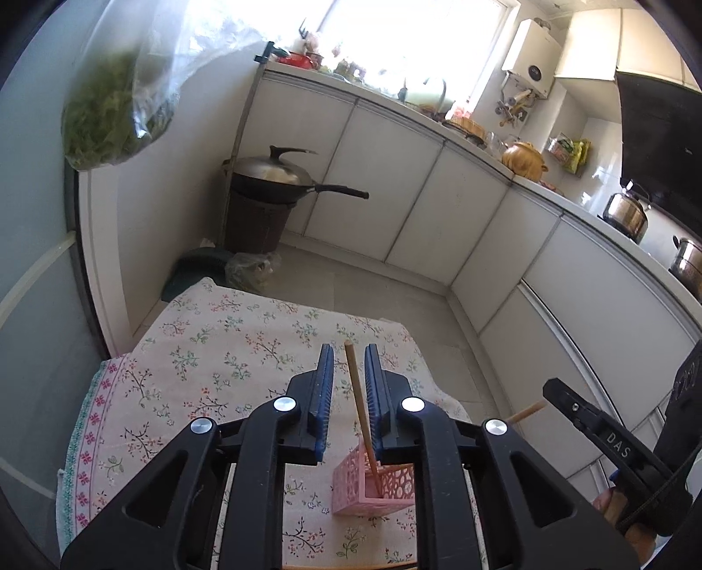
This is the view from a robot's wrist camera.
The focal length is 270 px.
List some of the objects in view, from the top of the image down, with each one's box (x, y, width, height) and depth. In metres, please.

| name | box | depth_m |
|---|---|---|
| red bowl | [278, 52, 35, 17] | 0.802 |
| yellow ceramic pot | [501, 142, 47, 40] | 0.952 |
| black wok with lid | [231, 146, 138, 58] | 0.748 |
| brown trash bin | [224, 191, 71, 63] | 0.860 |
| clear plastic bag | [225, 252, 56, 41] | 0.744 |
| pink plastic basket | [332, 438, 83, 79] | 0.206 |

